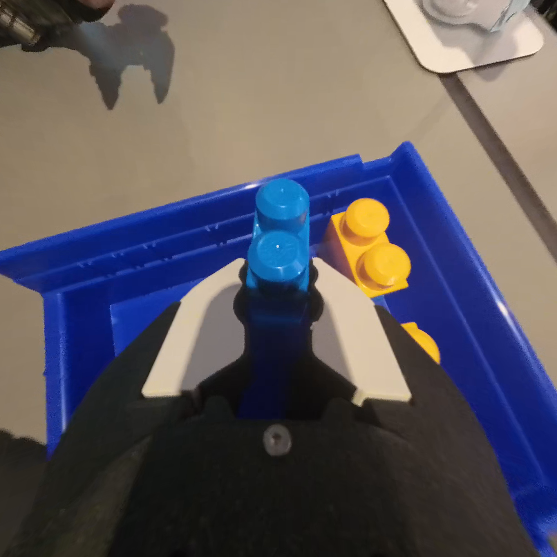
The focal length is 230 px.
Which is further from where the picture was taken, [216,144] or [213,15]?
[213,15]

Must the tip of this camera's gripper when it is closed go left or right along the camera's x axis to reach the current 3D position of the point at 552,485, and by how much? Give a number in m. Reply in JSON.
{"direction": "right", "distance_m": 0.136}

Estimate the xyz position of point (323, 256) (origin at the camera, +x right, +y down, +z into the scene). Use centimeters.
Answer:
(4.2, -2.1, 21.8)

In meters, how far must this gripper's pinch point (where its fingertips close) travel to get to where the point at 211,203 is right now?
0.058

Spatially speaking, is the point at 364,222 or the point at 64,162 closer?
the point at 364,222

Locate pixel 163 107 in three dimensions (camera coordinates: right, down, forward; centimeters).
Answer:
(-14.9, -22.2, 30.3)

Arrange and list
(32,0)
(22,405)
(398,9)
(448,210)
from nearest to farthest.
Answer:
(448,210)
(22,405)
(32,0)
(398,9)

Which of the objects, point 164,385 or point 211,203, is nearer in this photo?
point 164,385

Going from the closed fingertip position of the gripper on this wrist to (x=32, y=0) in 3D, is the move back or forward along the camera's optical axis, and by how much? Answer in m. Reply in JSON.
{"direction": "forward", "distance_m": 0.115}

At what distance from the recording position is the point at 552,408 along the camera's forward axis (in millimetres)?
110

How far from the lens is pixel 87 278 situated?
182 mm

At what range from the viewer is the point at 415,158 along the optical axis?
15.0cm

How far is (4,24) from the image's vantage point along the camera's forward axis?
26.9 centimetres

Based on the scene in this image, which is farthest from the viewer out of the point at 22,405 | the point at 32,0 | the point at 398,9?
the point at 398,9

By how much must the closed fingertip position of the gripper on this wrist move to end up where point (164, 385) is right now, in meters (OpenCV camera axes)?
(-0.031, 0.038, -0.080)

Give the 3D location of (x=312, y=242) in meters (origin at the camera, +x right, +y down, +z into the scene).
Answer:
(0.034, -0.036, 0.234)

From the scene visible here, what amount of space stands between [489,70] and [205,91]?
0.369 meters

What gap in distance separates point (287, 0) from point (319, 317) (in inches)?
19.77

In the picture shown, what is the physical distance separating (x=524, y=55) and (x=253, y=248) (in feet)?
1.553

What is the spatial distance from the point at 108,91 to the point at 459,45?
1.541ft

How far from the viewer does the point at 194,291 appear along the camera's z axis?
0.099 metres

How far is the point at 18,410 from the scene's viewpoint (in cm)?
21.3

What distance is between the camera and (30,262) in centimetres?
15.0

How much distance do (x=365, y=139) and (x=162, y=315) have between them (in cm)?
30.2

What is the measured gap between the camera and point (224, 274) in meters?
0.111

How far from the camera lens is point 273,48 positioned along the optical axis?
32.4cm

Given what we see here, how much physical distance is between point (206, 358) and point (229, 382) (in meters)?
0.010
